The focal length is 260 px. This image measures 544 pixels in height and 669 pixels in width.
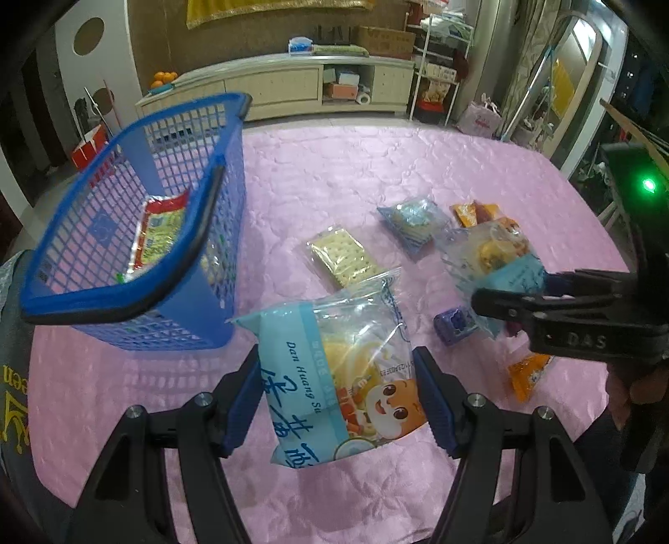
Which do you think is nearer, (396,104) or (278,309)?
(278,309)

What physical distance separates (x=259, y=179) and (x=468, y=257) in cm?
28.0

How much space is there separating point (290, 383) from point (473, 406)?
69mm

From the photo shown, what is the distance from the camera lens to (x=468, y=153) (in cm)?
41.0

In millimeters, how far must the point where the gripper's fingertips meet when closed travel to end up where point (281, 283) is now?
119

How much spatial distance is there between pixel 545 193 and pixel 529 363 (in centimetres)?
41.2

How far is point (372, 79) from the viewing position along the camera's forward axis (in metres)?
1.206

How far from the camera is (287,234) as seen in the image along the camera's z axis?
265 millimetres

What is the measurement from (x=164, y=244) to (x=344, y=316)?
24.2cm

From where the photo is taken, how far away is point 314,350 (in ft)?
0.332

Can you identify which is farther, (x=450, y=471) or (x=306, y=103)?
(x=306, y=103)

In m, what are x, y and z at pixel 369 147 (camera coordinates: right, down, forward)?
(0.051, -0.219, 0.378)

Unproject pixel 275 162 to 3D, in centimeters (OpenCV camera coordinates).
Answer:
(-9.2, -17.4, 34.1)

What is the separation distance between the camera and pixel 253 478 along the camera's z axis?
0.141 meters

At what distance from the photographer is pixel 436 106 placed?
1348 mm

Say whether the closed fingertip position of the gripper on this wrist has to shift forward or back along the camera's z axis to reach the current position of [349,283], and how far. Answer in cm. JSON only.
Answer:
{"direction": "forward", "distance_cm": 9.1}

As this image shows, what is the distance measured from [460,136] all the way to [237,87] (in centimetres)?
128.7

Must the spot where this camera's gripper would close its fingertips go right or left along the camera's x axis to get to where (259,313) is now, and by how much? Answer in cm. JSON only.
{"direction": "left", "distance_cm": 3.4}

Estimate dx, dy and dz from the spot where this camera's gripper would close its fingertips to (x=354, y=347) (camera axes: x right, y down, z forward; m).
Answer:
(0.007, -0.007, -0.026)

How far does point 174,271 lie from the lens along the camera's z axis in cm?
8.9

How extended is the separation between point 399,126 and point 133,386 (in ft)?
5.581

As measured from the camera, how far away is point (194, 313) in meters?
0.137

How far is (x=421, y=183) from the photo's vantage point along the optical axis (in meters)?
0.332

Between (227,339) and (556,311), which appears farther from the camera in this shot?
(227,339)

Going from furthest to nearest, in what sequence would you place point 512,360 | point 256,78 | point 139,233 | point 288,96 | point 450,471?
1. point 288,96
2. point 256,78
3. point 139,233
4. point 512,360
5. point 450,471

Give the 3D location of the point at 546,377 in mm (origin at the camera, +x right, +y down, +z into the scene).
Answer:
(220, 102, 189)

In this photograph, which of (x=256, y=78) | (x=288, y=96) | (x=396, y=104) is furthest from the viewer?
(x=396, y=104)
